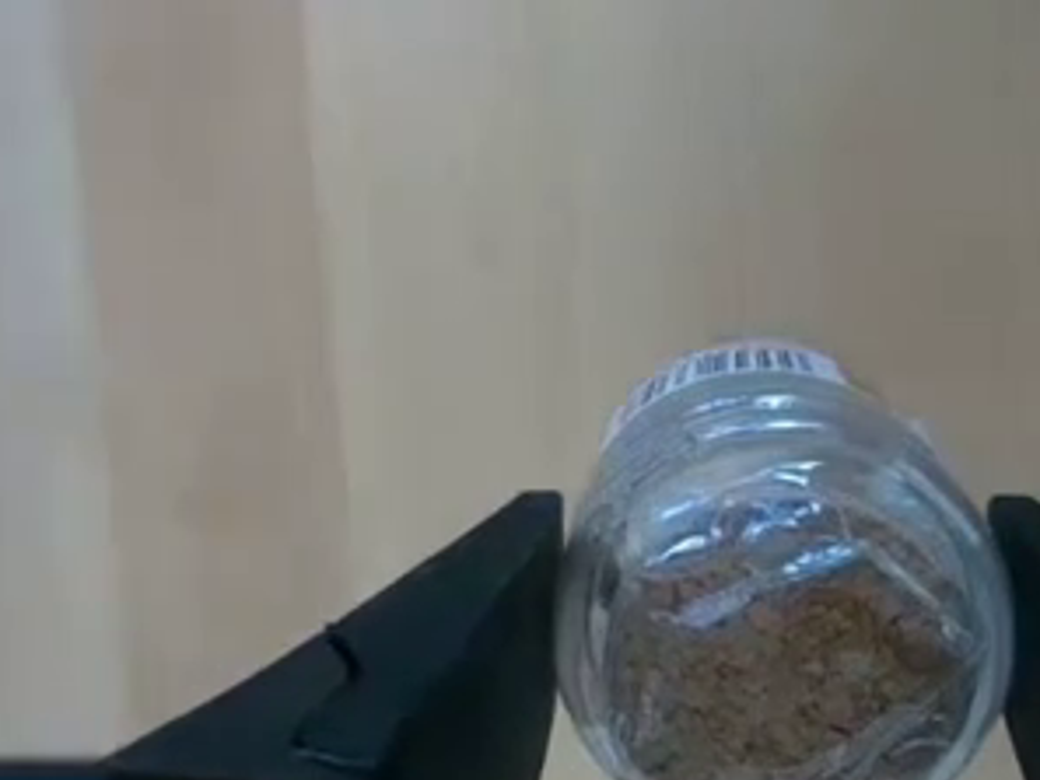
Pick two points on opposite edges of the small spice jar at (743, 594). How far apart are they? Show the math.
Actual size ~ 3.6 cm
Endpoints: (562, 594), (1006, 594)
Apparent size = 1006 - 562 = 444 px
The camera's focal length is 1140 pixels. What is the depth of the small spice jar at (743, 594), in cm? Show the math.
Depth = focal length * actual size / apparent size = 1140 * 3.6 / 444 = 9.2 cm
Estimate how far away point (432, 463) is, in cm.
21.4
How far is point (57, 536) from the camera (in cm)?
22.4
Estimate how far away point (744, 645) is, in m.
0.09
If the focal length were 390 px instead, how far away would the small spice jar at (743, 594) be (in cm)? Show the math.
Depth = focal length * actual size / apparent size = 390 * 3.6 / 444 = 3.2 cm
